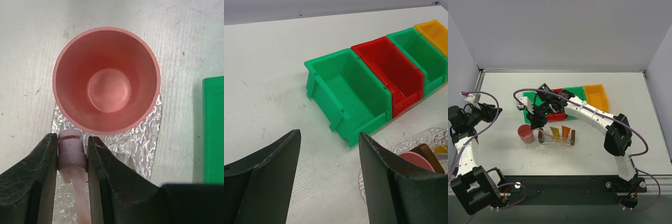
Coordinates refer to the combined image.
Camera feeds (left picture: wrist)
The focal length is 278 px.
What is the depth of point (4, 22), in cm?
32.9
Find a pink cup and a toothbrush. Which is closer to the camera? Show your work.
Pink cup: pixel (107, 81), depth ≈ 30.4 cm
Toothbrush: pixel (71, 155), depth ≈ 13.4 cm
Compare the depths: 13.4 < 30.4
Answer: toothbrush
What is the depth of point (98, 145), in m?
0.124
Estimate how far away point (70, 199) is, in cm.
31.1
